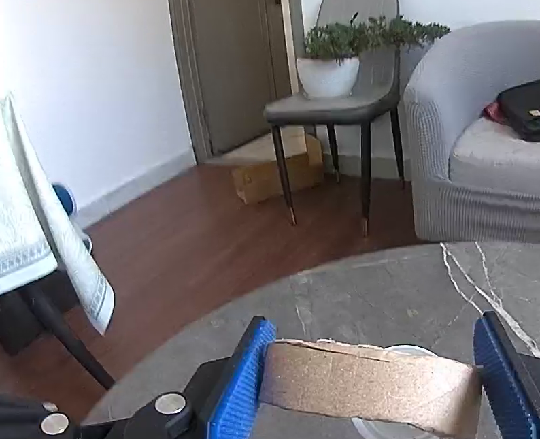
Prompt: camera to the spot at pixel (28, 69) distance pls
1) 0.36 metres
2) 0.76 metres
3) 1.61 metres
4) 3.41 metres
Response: 3

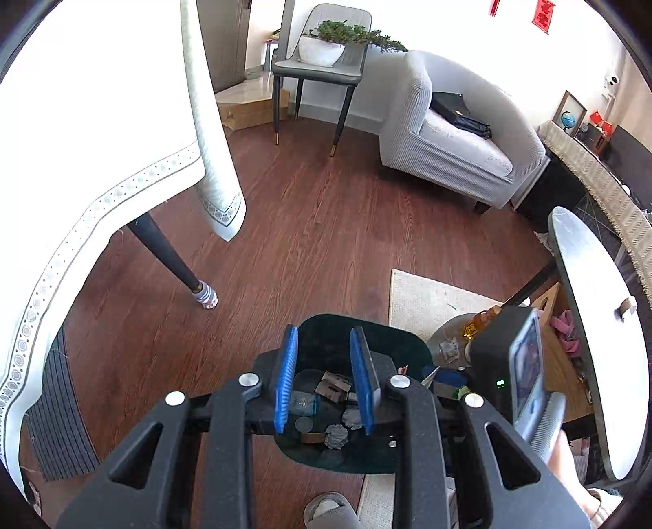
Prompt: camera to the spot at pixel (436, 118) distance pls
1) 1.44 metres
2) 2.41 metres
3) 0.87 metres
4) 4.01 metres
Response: 3

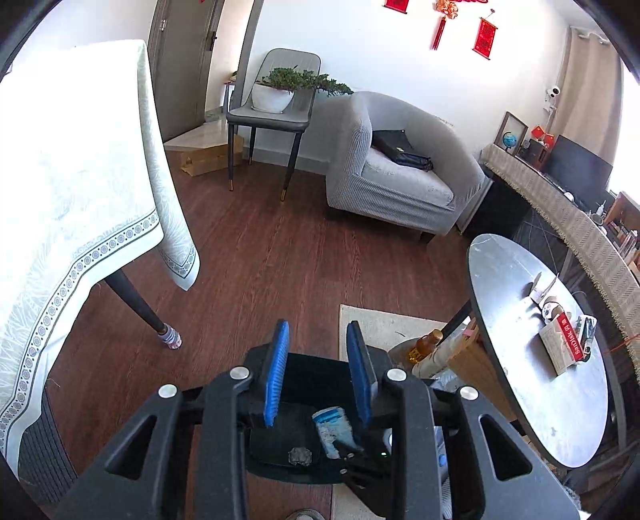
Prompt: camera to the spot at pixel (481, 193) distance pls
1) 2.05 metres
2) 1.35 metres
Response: 2

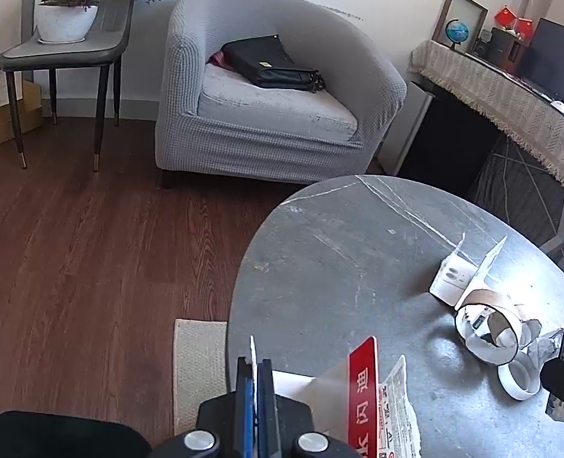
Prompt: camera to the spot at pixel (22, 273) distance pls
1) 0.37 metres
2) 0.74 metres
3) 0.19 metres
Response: 2

